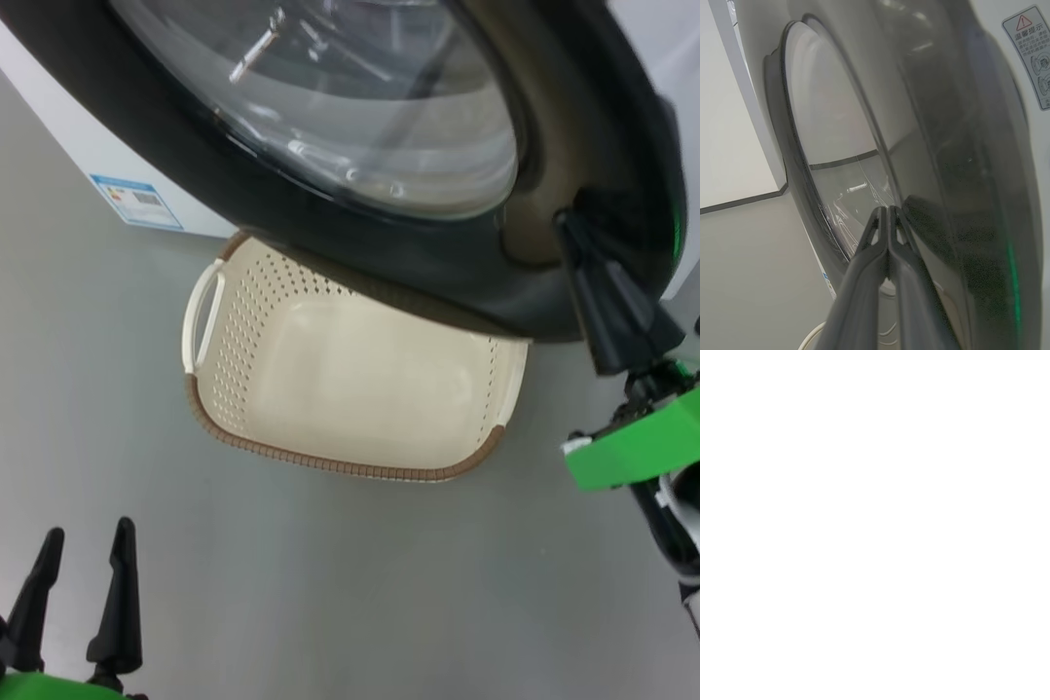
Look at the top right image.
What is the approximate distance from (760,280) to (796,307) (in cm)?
19.9

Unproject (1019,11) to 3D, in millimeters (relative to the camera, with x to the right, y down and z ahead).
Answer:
(95, -107, 149)

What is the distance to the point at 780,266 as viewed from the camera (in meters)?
0.793

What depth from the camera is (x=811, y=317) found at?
0.590 metres

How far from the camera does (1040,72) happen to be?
156 mm

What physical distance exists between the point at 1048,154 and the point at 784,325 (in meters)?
0.670

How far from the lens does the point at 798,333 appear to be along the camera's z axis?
0.566 m

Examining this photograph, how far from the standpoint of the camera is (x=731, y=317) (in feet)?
2.106

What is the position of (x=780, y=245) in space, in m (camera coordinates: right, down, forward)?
(-0.351, 0.263, 0.891)

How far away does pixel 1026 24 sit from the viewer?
15.0 cm

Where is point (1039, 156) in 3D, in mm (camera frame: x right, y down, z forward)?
(125, -14, 177)

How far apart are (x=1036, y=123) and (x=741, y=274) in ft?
2.995

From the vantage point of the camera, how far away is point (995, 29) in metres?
0.163

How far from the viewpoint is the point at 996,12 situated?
0.517ft

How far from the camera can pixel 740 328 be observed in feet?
1.978
